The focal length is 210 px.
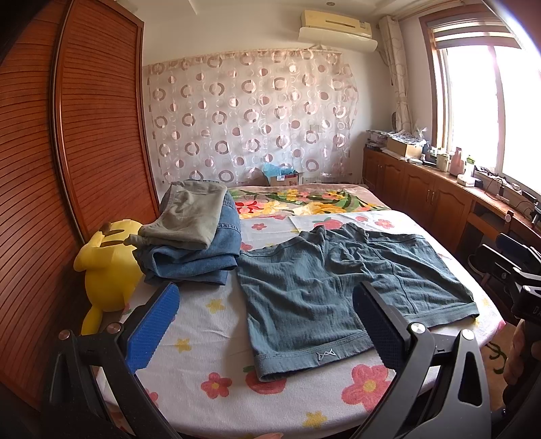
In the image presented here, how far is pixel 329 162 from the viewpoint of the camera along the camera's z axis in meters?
2.207

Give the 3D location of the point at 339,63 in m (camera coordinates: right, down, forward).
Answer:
(0.814, -1.813, 1.671)

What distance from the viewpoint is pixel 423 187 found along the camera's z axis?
1.358m

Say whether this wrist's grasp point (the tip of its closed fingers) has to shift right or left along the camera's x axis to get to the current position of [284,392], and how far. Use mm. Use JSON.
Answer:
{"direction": "right", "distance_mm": 21}

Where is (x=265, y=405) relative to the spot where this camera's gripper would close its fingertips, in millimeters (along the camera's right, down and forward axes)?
(0, 157, 36)

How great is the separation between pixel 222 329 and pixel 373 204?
137.8 cm

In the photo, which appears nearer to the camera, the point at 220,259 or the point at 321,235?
the point at 220,259

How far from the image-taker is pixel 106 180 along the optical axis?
0.740m

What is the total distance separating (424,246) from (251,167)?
199.5 cm

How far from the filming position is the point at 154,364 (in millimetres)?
201

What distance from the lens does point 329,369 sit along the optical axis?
200 mm

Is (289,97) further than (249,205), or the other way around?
(289,97)

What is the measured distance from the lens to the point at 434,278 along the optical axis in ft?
0.960

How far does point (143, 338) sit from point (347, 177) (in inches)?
99.79

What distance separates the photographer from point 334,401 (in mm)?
162

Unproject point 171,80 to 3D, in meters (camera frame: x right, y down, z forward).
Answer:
(-0.979, -1.550, 1.621)

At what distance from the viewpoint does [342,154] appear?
7.130 feet

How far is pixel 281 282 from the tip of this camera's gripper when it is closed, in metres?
0.205

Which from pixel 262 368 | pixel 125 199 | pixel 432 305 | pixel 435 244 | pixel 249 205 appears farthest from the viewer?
pixel 249 205

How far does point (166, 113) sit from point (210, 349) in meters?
2.283

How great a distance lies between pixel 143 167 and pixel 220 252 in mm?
1118

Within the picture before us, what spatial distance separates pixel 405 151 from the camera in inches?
61.14

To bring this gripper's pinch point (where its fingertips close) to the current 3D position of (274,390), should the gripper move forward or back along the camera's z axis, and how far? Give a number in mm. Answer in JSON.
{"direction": "forward", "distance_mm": 52}

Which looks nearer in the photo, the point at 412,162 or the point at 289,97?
the point at 412,162

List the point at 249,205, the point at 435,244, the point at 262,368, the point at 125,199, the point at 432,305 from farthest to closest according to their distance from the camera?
the point at 249,205 → the point at 125,199 → the point at 435,244 → the point at 432,305 → the point at 262,368

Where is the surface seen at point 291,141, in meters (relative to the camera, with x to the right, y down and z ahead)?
(0.283, -0.930, 2.094)

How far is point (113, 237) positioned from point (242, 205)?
0.829m
